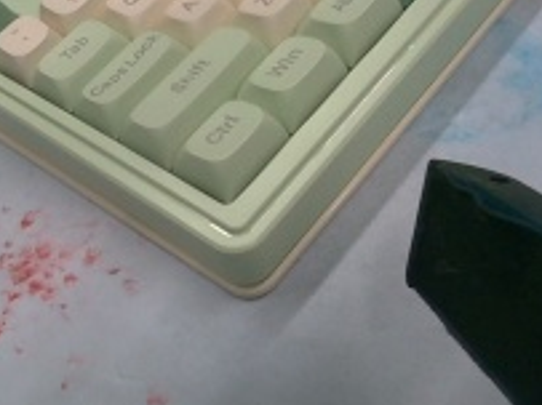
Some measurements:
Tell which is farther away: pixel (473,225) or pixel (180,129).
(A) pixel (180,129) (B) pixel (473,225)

A

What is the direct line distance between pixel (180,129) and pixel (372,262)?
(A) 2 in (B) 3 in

A

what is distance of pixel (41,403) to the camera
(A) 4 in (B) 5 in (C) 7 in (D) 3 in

B

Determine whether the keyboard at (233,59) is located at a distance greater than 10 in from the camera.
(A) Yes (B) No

B

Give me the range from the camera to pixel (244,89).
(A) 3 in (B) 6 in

B

